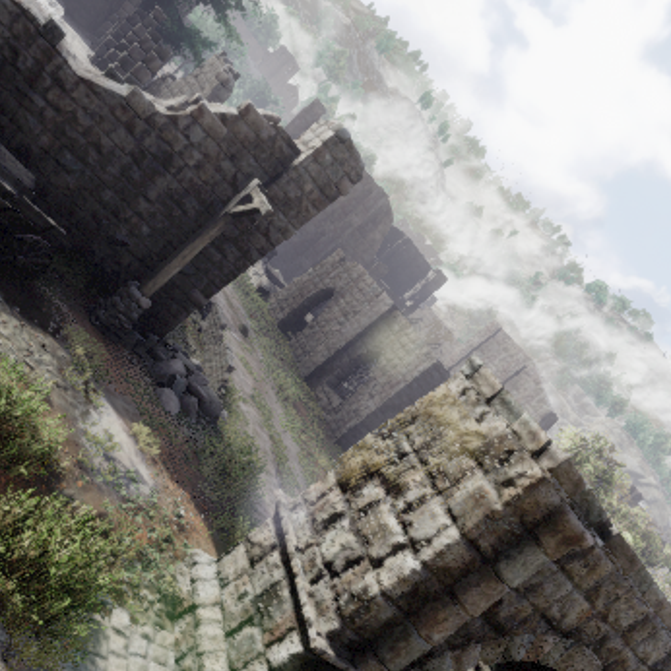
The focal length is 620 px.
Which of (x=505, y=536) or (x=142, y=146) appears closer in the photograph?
(x=505, y=536)

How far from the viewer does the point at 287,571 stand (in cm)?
858

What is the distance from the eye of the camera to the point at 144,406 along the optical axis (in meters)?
13.2

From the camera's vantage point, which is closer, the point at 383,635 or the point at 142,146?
the point at 383,635

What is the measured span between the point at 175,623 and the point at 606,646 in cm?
672

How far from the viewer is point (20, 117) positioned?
13.5 meters

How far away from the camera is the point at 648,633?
925 cm

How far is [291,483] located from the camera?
17.5 metres

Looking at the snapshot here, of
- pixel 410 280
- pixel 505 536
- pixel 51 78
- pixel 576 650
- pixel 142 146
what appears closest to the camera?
pixel 505 536

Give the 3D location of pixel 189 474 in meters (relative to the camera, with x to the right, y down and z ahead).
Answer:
(-3.03, 2.91, 12.65)

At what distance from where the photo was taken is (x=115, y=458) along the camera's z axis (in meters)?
10.5

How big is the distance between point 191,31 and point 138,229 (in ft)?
99.6

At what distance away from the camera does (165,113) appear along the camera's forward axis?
47.1ft

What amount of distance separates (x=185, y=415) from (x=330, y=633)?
8.44m

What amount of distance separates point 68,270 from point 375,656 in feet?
36.1

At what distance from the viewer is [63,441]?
879cm

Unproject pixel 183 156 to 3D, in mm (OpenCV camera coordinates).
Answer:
(-3450, -3977, 14847)

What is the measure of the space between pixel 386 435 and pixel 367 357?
20.6 m

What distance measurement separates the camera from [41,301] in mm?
12448

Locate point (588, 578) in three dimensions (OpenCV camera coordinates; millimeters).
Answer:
(3518, 3389, 8184)

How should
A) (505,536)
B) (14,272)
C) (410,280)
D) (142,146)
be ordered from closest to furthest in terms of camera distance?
(505,536), (14,272), (142,146), (410,280)

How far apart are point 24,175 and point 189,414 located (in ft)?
19.9

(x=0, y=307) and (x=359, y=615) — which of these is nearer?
(x=359, y=615)
